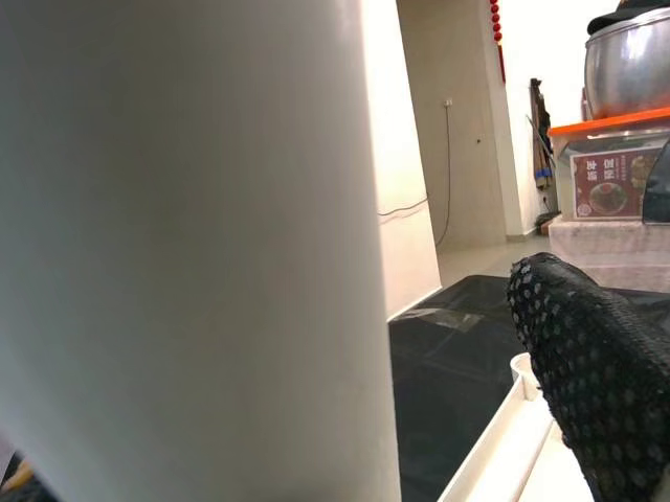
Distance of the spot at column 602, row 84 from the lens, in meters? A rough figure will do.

roughly 1.14 m

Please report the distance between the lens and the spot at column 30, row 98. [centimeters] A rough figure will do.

roughly 6 cm

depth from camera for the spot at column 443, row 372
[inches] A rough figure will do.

roughly 23 in

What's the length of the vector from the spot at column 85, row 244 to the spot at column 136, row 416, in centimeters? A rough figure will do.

roughly 3 cm

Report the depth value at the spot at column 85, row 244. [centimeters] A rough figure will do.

roughly 6 cm

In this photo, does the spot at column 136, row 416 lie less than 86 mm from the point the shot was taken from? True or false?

true

